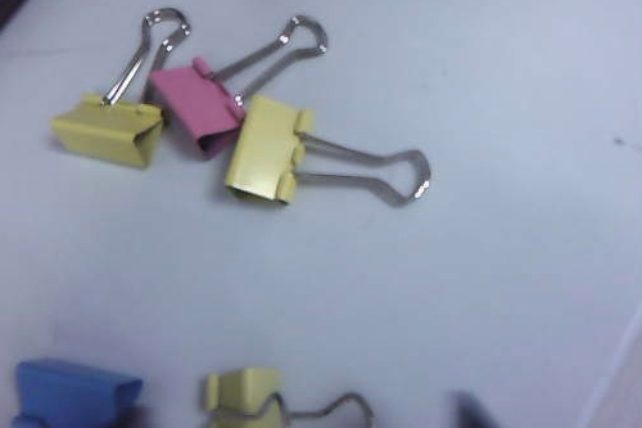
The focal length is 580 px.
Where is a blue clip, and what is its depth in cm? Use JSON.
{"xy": [75, 393], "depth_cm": 13.0}
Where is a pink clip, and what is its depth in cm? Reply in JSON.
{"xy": [195, 104], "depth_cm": 14.9}
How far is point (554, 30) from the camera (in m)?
0.15
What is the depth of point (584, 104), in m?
0.14
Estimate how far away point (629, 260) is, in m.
0.13
